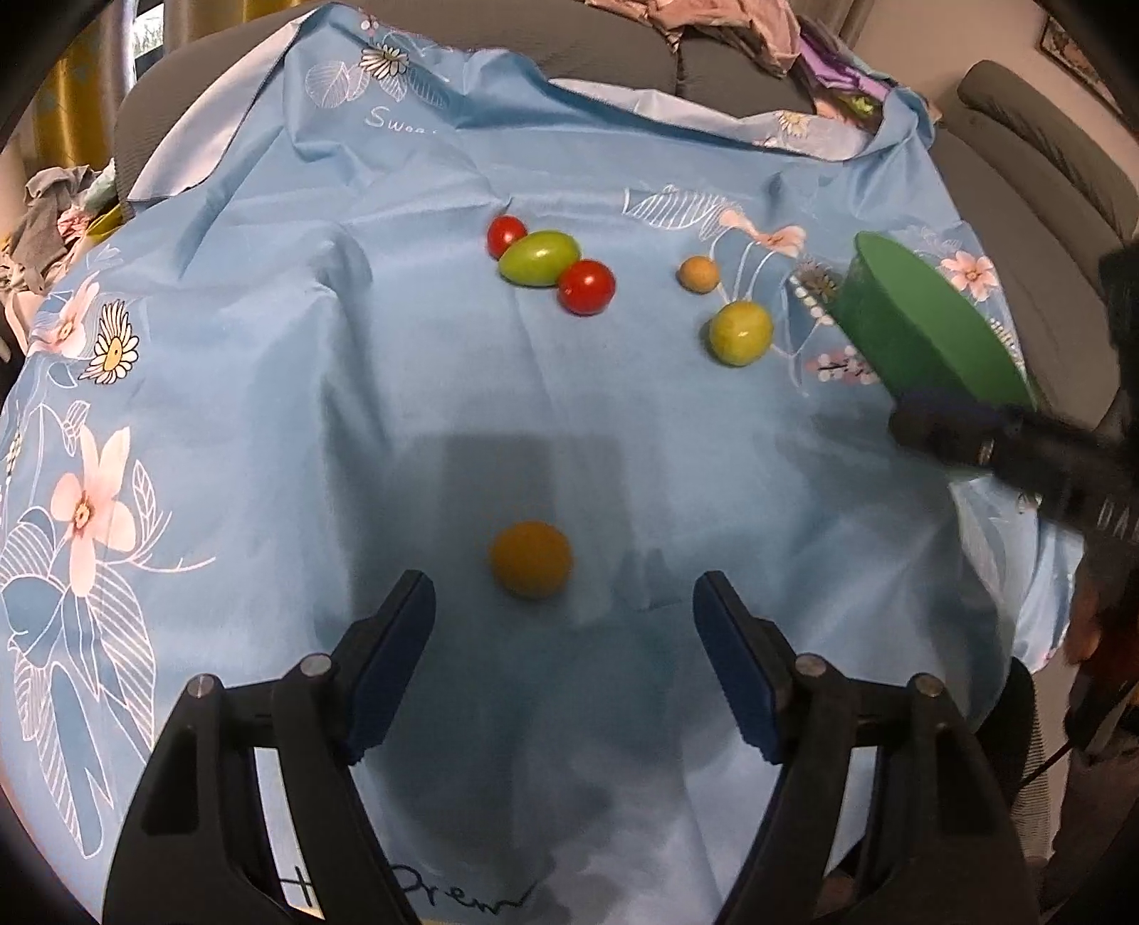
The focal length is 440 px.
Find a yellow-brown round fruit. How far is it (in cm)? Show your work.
Location: (532, 557)
Edge pixels: (494, 540), (568, 577)
Size in pixels = sqrt((568 - 494)^2 + (577 - 540)^2) = 83 px
Real size: about 2.7 cm
Depth = focal length * real size / size in pixels = 440 * 2.7 / 83 = 14.3 cm
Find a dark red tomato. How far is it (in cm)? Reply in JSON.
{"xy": [587, 284], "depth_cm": 21.3}
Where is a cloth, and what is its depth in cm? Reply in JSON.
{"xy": [294, 390], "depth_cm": 14.6}
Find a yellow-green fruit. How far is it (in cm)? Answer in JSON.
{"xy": [741, 329], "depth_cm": 21.2}
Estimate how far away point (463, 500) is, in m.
0.161
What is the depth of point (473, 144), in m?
0.337
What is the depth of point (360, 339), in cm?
18.6
